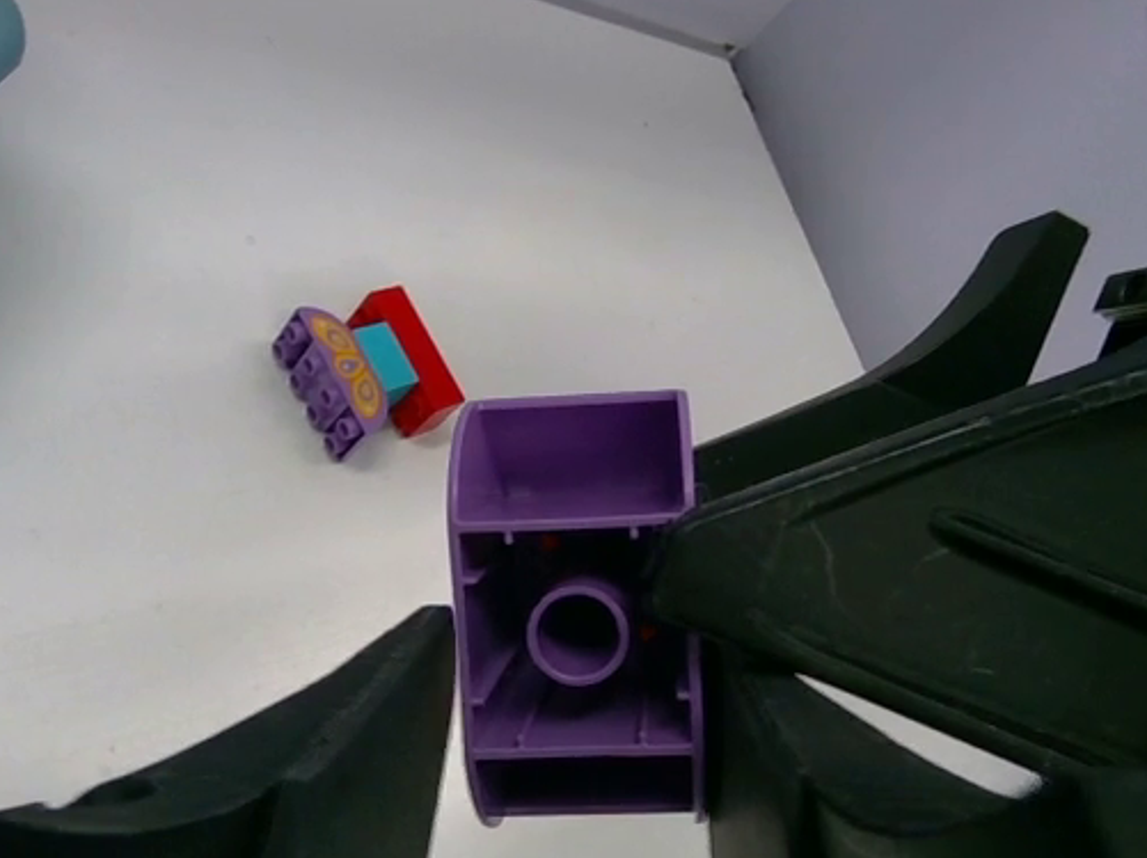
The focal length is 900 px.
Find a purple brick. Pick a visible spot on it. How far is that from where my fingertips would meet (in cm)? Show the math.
Where the fingertips would meet: pixel (569, 626), depth ~ 14.9 cm
Purple brick: pixel (582, 694), depth ~ 13.1 cm
Ahead = object depth - fingertip depth = 13.1 - 14.9 = -1.8 cm
Right of the fingertips ~ 0.3 cm
Down from the fingertips ~ 0.8 cm
Distance = sqrt(ahead**2 + right**2 + down**2) = sqrt((-1.8)**2 + 0.3**2 + 0.8**2) = 2.0 cm
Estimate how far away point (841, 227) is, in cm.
76.6
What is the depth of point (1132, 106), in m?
0.600
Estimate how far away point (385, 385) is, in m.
0.395
